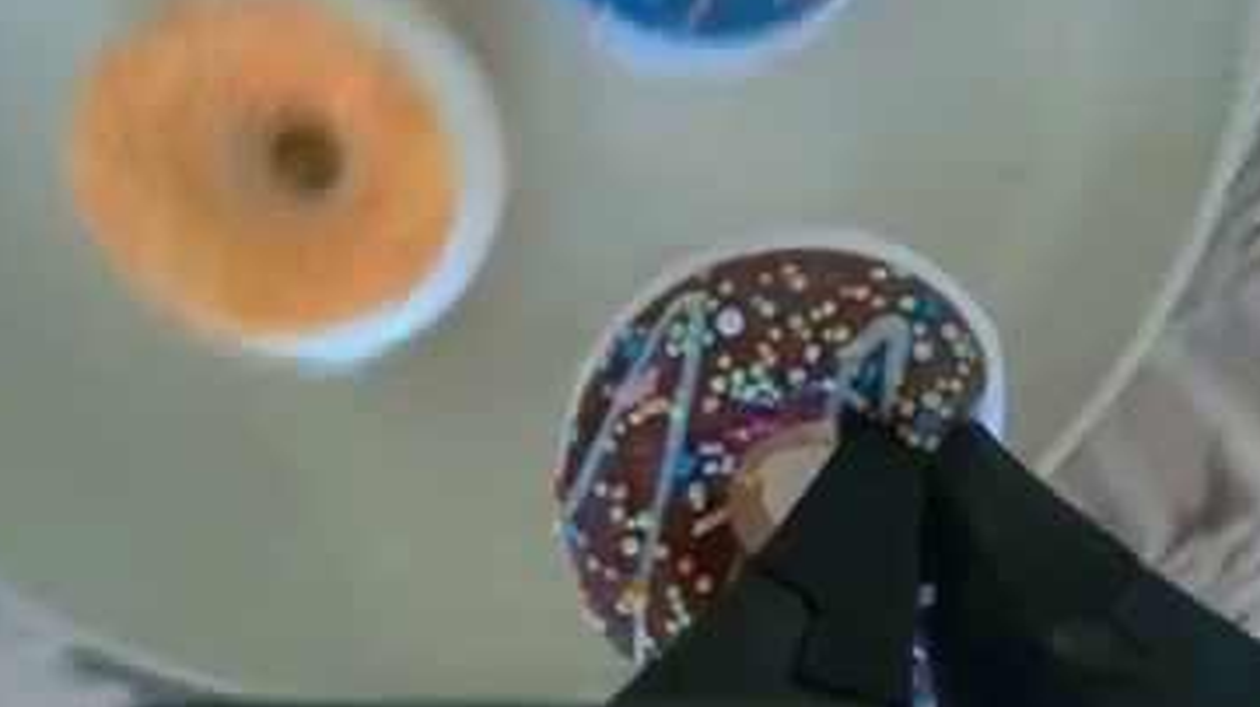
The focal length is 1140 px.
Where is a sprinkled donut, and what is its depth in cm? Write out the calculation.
Location: (796, 330)
Opposite edges: (562, 532), (942, 276)
Size in pixels = sqrt((942 - 562)**2 + (532 - 276)**2) = 458 px
Real size ~ 4.4 cm
Depth = focal length * real size / size in pixels = 1140 * 4.4 / 458 = 11.0 cm
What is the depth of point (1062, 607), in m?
0.070
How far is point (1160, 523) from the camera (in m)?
0.178
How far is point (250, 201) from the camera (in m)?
0.137
